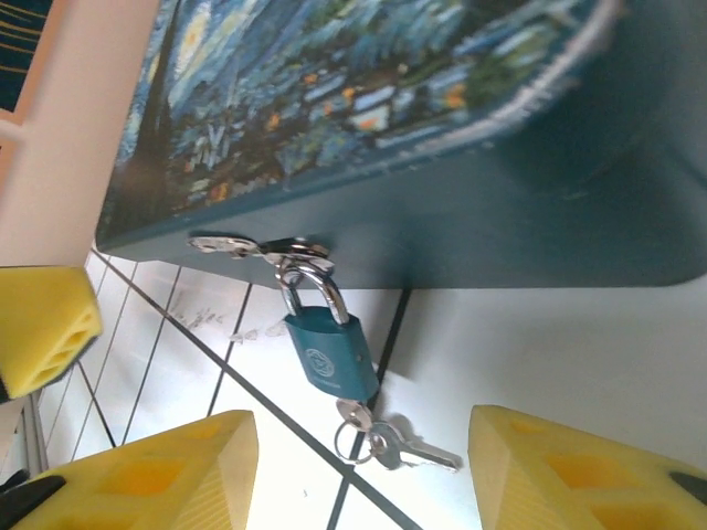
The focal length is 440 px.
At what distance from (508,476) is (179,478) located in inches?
2.03

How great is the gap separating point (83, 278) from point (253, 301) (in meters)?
0.07

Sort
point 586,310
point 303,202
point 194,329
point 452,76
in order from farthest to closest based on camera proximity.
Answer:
point 194,329 > point 586,310 > point 303,202 > point 452,76

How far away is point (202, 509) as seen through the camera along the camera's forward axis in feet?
0.21

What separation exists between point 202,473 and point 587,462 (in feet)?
0.20

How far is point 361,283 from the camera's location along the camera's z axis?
0.472ft

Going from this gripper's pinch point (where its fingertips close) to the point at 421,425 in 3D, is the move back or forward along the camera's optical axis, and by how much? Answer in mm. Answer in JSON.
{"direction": "forward", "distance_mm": 32}

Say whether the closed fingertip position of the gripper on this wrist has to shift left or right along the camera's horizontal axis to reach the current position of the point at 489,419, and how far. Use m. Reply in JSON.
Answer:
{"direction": "right", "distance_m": 0.024}

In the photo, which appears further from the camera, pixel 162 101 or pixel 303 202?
pixel 162 101

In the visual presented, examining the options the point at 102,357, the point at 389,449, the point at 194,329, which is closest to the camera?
the point at 389,449

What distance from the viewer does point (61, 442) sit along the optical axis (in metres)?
0.41

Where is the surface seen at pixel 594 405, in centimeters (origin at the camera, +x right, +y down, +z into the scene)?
(5.3, 3.0, 9.4)

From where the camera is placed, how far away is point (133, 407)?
291mm

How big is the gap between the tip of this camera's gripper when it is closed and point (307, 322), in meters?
0.04

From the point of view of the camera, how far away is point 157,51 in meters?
0.15

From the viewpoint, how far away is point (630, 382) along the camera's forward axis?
90 mm

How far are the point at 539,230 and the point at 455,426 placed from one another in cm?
6.9

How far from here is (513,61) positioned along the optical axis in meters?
0.04

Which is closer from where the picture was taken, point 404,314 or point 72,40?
point 404,314

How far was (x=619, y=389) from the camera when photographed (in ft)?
0.30

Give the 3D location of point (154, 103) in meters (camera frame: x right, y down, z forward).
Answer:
(-0.064, -0.054, 0.140)

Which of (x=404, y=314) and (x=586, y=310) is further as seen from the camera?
(x=404, y=314)

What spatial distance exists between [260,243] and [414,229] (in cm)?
4.2

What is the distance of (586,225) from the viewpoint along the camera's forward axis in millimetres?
64

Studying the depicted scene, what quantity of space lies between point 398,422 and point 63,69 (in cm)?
62.0

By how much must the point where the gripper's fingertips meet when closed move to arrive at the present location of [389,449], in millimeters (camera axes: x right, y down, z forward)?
(9, 20, 38)

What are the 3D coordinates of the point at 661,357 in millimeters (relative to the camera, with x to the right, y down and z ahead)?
(63, 18, 88)
